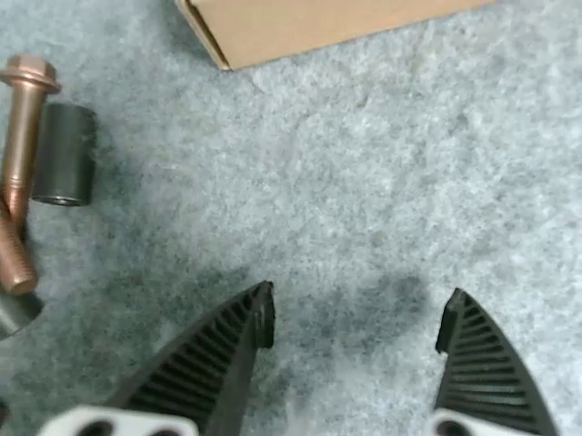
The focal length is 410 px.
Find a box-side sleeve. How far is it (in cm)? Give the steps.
Location: (65, 153)
Endpoints: (60, 204), (72, 105)
Span in pixels = √((72 − 60)² + (204 − 105)²) = 100 px
Actual span ≈ 3.5 cm
Depth = focal length × actual span / span in pixels = 410 × 3.5 / 100 = 14.3 cm
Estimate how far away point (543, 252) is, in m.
0.130
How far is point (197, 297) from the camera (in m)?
0.141
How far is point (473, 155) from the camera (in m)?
0.137
